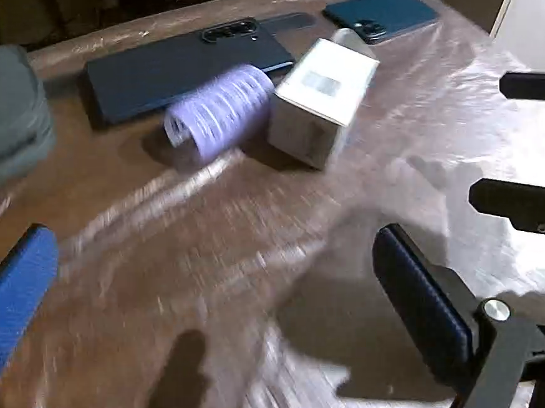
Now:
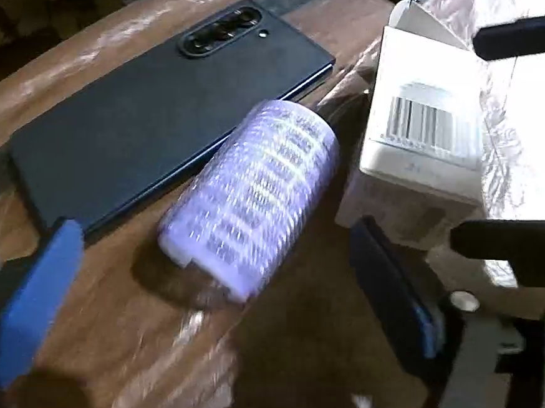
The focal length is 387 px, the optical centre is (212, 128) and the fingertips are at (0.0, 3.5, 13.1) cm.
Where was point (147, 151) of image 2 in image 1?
[168, 82]
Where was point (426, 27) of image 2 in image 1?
[352, 43]
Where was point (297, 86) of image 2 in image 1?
[266, 69]
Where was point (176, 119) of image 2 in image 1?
[190, 72]
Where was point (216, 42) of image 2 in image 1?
[224, 37]
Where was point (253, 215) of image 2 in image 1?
[215, 109]
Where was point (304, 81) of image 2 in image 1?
[271, 67]
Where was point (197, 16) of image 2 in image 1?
[218, 22]
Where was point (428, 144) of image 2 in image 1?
[323, 93]
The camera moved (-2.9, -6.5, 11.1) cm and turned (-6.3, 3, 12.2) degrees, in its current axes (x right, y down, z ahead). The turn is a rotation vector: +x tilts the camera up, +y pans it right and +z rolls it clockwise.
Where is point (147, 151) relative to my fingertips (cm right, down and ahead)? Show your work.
Same point in image 1: (168, 82)
Lens distortion: small
With the camera's turn undone = (168, 82) rotated by (6.3, -3, -12.2) degrees = (133, 51)
Parallax in y = 51 - 151 = -100 px
Pixels from centre = 51 - 128 = -77 px
Depth = (focal length * move down - pixels from centre * move ahead) / parallax = (387 * (-6.5) - (-77) * 11.1) / (-100) = (-2515.5 - (-854.7)) / (-100) = -1660.8 / (-100) = 16.6 cm
Right of the camera = (x - centre x) * depth / focal length = (147 - 212) * 16.6 / 387 = -2.8 cm
Down from the camera = (y - centre y) * depth / focal length = (151 - 128) * 16.6 / 387 = 1.0 cm
From the fingertips = (right, down, depth) - fingertips = (-2.8, 1.0, 16.6) - (0.0, 3.5, 13.1) = (-2.8, -2.5, 3.5) cm
Between the fingers? no
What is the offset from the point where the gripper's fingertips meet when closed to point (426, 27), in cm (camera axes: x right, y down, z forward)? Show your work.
Same point in image 1: (352, 43)
Lens distortion: too large to triangulate
Depth: about 16.0 cm
Right of the camera: about 10.2 cm
Down from the camera: about -4.8 cm
From the fingertips = (right, down, depth) - fingertips = (10.2, -4.8, 16.0) - (0.0, 3.5, 13.1) = (10.2, -8.3, 2.9) cm
Between the fingers? no
